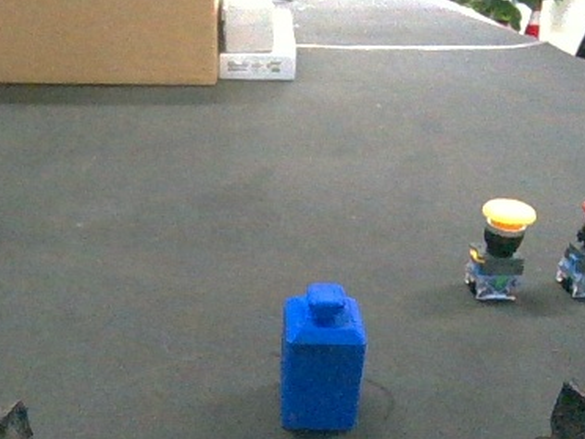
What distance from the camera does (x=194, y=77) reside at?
1127mm

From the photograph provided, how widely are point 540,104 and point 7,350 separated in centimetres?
93.5

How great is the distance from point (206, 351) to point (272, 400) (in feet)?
0.23

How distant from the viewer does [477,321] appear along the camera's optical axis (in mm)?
507

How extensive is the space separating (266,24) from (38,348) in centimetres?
84.3

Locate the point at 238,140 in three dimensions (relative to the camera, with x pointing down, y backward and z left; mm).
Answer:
(-107, -885, 76)

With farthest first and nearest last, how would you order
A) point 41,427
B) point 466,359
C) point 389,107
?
1. point 389,107
2. point 466,359
3. point 41,427

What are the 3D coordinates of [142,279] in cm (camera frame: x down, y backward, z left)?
(5.2, -54.6, 13.1)

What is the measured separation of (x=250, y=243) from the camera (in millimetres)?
614

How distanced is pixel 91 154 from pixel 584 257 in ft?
1.91

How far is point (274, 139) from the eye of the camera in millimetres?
897

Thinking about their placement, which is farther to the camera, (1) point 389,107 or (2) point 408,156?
(1) point 389,107

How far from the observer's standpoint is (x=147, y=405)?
403mm

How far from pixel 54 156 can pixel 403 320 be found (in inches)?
20.61

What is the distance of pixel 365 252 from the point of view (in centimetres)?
60.4

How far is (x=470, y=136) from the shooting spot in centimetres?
94.4

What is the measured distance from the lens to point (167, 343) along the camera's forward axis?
46.4 cm

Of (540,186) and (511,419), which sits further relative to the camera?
(540,186)

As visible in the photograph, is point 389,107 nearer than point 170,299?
No

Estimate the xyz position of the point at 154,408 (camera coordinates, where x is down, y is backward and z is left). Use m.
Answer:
(0.124, -0.402, 0.090)

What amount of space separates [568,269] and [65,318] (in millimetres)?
414

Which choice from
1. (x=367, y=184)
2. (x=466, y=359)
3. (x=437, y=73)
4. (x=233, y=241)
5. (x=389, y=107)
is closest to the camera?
(x=466, y=359)

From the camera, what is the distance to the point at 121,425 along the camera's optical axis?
0.39 m
